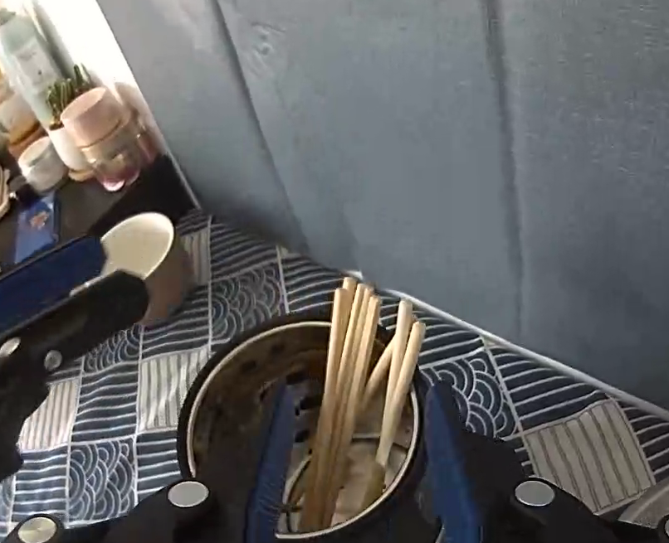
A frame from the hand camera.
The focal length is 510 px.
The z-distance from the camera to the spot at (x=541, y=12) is 16.6 cm.
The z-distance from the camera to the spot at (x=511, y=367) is 35.4 cm.
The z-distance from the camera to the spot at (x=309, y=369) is 24.2 cm.
